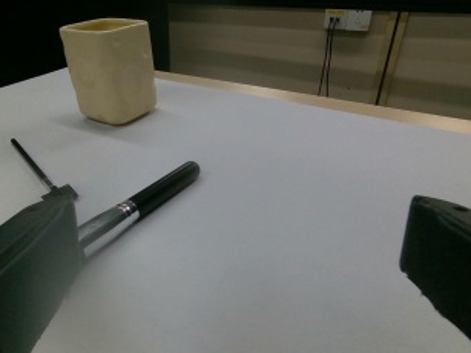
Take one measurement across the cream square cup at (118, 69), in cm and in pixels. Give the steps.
Real size: about 9.5 cm
Endpoints: (71, 77), (151, 64)
Size in the image = sqrt((151 - 71)^2 + (77 - 64)^2) = 81 px
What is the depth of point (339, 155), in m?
0.328
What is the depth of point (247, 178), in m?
0.301
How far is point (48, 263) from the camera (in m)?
0.073
